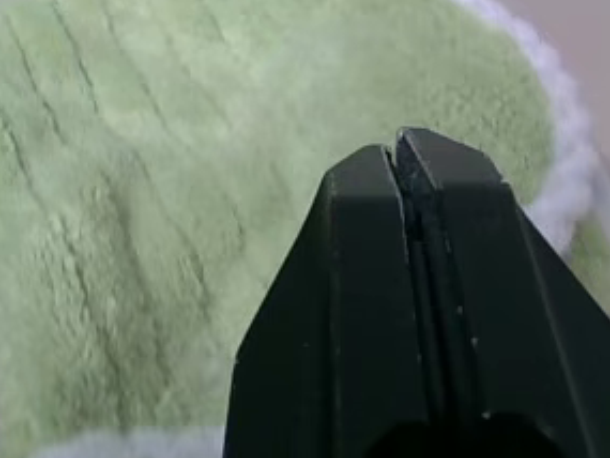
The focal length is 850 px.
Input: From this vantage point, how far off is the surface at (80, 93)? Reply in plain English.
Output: Estimated at 0.182 metres.
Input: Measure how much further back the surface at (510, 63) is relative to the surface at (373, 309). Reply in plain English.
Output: About 0.106 metres further away.
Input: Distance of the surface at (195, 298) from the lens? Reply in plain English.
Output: Close to 0.139 metres.
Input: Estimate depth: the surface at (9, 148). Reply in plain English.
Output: Looks like 0.166 metres.
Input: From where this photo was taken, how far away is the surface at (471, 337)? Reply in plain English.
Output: The surface at (471, 337) sits about 0.063 metres away.
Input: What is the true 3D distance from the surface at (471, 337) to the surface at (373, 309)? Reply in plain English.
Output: Approximately 0.008 metres.
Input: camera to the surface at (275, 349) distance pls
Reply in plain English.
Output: Estimated at 0.066 metres.
